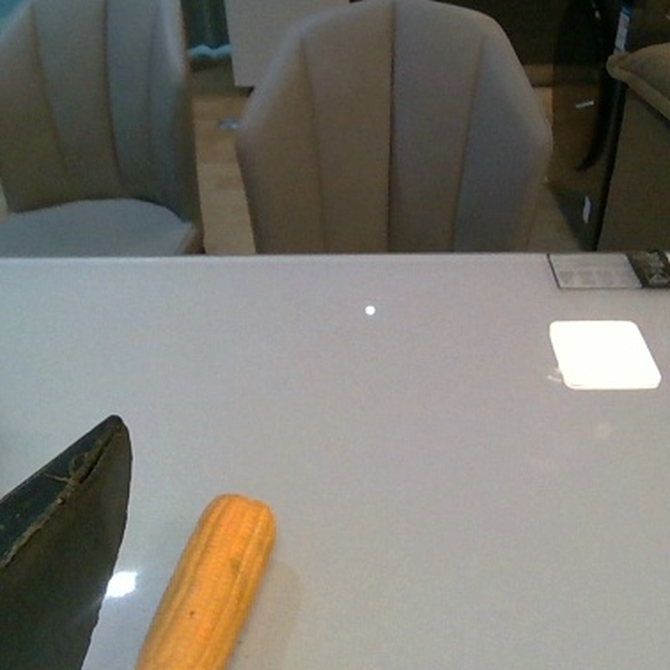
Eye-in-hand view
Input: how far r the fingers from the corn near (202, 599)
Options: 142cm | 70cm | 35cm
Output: 35cm
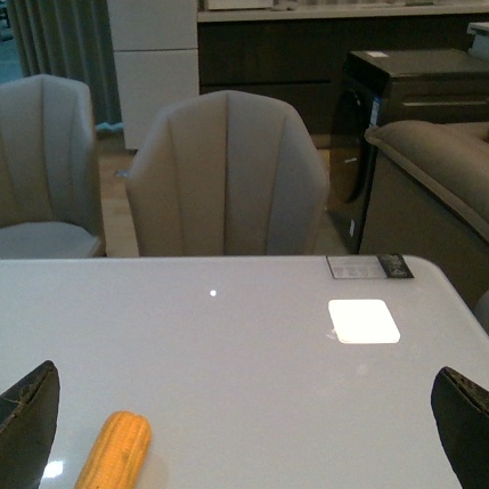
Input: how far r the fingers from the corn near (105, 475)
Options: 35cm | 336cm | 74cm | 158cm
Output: 35cm
